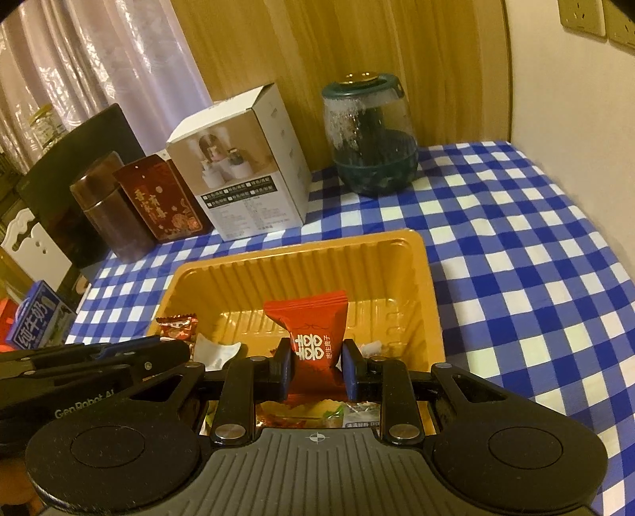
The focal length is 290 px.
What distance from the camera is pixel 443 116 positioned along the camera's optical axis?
1.375 feet

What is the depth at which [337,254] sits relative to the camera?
274 mm

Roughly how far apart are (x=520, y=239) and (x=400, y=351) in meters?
0.205

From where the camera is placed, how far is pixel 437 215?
35.3cm

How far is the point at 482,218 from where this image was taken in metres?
0.327

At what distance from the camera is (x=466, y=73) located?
0.355 metres

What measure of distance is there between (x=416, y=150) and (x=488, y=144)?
0.659ft

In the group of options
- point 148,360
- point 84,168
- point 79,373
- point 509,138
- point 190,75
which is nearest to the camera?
point 79,373

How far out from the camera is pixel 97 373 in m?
0.096

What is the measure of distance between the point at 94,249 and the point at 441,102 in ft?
3.136

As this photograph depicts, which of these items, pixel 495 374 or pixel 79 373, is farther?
pixel 495 374

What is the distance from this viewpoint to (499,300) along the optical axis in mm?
253

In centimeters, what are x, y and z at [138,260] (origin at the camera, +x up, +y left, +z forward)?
(2.8, 33.2, 48.2)

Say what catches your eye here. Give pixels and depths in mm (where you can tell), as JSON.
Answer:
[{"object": "blue milk carton", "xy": [36, 322]}, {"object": "brown candy", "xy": [179, 328], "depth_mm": 193}, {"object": "red snack packet", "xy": [314, 330], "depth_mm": 136}, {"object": "orange plastic tray", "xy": [421, 286], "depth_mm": 216}]

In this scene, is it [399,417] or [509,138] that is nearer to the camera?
[399,417]

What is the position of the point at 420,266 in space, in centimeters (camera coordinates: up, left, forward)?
(0.7, -8.3, 22.9)

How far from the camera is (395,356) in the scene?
0.819 ft

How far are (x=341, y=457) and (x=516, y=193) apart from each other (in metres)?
0.429
